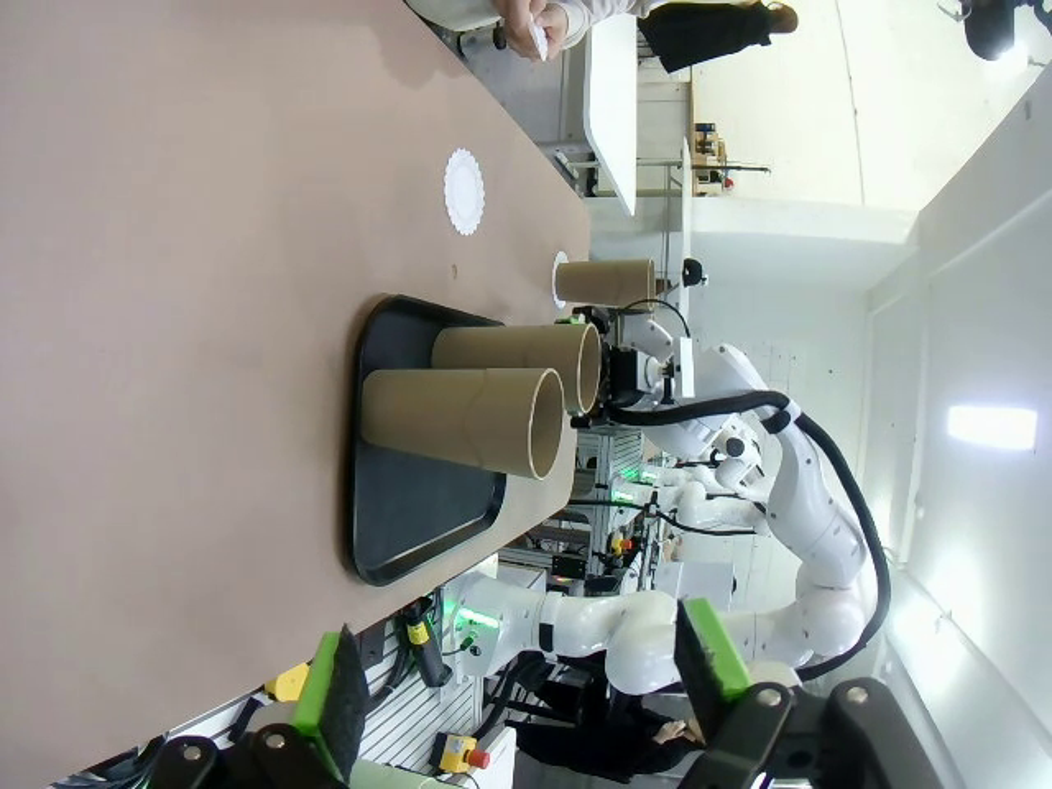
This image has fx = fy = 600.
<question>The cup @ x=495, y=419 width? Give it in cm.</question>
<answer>7.1</answer>
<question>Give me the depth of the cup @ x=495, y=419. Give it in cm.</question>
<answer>42.7</answer>
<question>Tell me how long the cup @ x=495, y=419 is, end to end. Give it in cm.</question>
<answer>16.8</answer>
